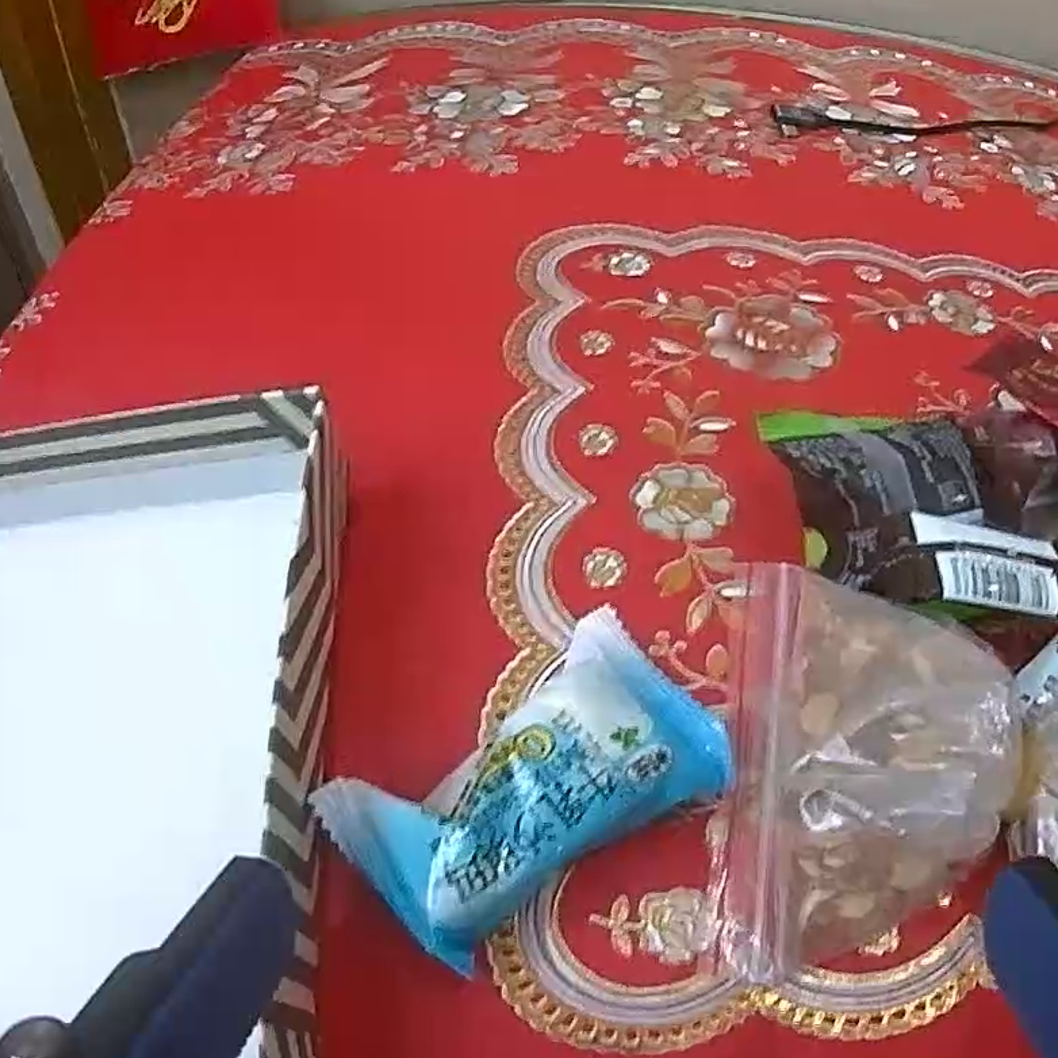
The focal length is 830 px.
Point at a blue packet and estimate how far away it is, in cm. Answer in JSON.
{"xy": [608, 744], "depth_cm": 16.2}
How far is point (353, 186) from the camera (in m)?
0.307
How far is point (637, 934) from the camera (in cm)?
16.5
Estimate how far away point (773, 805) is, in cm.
15.6
